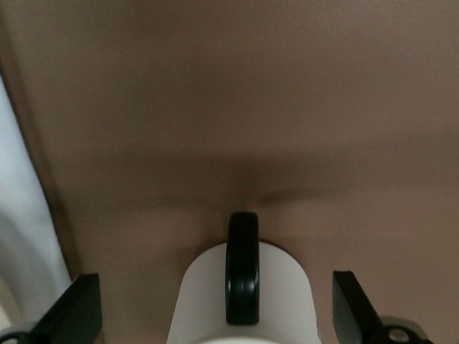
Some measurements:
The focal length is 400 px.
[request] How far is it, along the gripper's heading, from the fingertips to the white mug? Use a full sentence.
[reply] Moving straight along its axis, the tool tip reaches the level of the white mug after 2.4 cm.
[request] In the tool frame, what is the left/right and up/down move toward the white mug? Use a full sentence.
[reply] To aim the arm at the white mug, jog it 1.1 cm right and 2.8 cm down.
